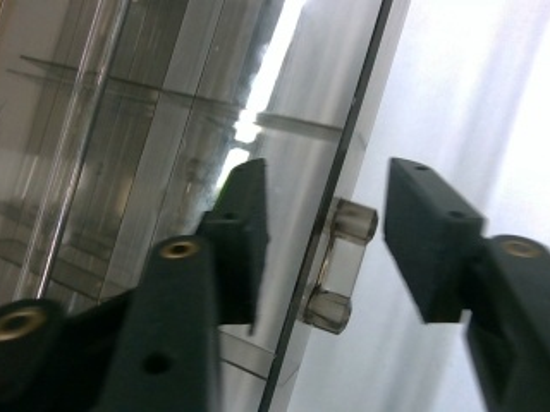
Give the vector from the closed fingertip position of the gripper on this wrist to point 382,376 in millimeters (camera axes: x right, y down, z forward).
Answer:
(33, 79, 62)

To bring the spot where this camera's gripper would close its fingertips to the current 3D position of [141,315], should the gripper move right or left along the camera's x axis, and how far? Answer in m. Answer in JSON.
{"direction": "left", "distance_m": 0.039}

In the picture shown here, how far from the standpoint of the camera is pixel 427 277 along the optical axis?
85 millimetres

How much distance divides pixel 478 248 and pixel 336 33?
0.158 meters

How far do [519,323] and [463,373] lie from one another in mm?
123

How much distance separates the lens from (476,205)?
163mm

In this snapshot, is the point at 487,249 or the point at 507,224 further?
the point at 507,224

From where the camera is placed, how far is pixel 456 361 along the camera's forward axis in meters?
0.160

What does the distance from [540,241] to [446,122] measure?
2.63 inches

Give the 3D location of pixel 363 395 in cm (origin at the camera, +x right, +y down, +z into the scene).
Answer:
(4.3, 9.1, 17.5)

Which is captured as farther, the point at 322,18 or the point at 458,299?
the point at 322,18

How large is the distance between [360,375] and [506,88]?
15.0 centimetres

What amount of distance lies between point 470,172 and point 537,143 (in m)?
0.030

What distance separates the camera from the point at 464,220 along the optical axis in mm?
76

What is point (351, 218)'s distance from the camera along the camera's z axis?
0.293ft

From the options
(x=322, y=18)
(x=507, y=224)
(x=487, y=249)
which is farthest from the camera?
(x=322, y=18)

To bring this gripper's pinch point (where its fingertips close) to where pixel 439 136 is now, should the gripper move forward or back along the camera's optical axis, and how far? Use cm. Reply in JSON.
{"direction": "forward", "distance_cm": 6.1}

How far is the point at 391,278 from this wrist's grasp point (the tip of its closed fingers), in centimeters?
8.2

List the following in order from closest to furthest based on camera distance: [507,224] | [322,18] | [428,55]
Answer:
[507,224] < [428,55] < [322,18]

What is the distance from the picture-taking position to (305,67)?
0.667 feet

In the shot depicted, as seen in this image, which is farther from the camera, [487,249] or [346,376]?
[346,376]

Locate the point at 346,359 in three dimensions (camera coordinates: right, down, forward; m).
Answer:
(0.035, 0.075, 0.180)

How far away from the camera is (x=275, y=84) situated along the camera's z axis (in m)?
0.206

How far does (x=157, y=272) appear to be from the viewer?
2.77 inches

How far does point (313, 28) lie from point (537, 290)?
183mm

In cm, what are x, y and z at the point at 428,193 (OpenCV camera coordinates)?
(3.8, -0.3, 8.9)

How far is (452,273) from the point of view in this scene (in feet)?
0.262
